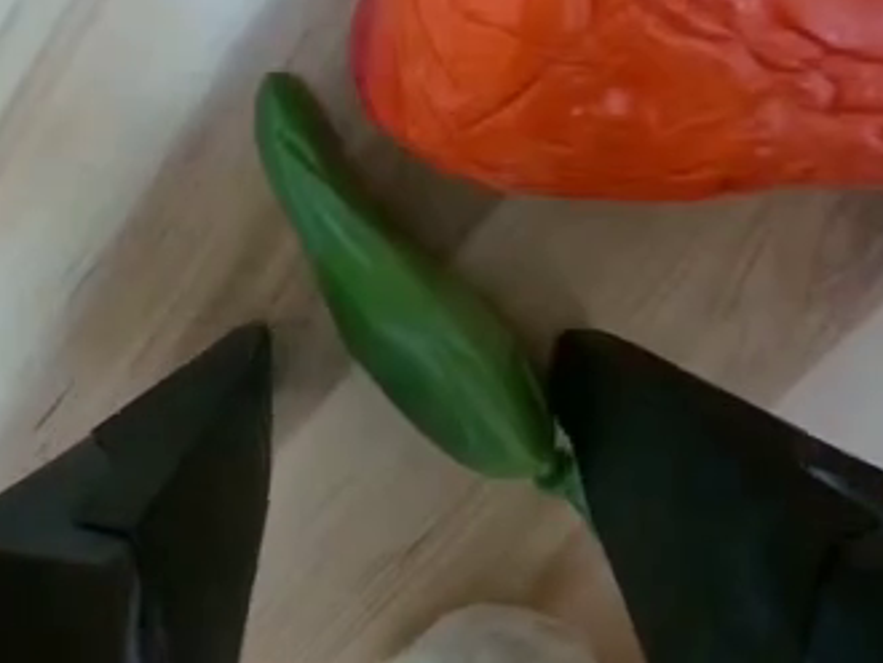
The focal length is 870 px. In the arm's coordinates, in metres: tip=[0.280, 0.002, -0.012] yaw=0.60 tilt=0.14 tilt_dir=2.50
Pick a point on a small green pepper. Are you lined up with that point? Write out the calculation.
Small green pepper: at (400, 308)
Spot straight below the gripper: (422, 371)
Offset right in the image ≈ -0.004 m
Offset up in the image ≈ 0.012 m
Image right, in the arm's axes = (cos(yaw), sin(yaw)) = (cos(0.60), sin(0.60)) = (0.825, 0.565)
Image up, in the arm's axes = (-sin(yaw), cos(yaw)) = (-0.565, 0.825)
Move = offset right × image right + offset up × image up = -0.004 × (0.825, 0.565) + 0.012 × (-0.565, 0.825) = (-0.010, 0.008) m
Target = tip + move = (0.280, 0.002) + (-0.010, 0.008) = (0.270, 0.010) m
Length of the move = √((-0.010)² + 0.008²) = 0.013 m
Lined up (within 0.02 m)? 0.013 < 0.02, so yes
